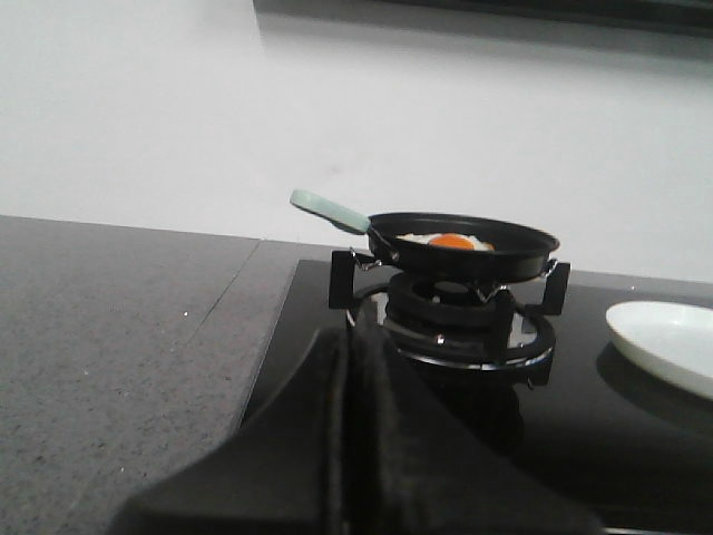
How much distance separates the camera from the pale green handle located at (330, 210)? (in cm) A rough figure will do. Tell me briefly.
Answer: It's roughly 39 centimetres from the lens.
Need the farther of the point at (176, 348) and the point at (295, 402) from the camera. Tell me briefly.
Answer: The point at (176, 348) is the more distant one.
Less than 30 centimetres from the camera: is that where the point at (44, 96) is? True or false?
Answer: False
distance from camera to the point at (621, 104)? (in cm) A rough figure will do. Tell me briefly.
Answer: Around 70 centimetres.
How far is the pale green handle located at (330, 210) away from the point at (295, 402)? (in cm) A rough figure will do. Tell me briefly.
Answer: Somewhere around 30 centimetres.
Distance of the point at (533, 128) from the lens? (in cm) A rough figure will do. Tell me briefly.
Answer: The depth is 71 centimetres.
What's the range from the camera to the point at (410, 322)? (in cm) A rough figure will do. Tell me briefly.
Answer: Somewhere near 44 centimetres.
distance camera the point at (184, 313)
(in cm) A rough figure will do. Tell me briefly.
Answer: 47 centimetres or so.
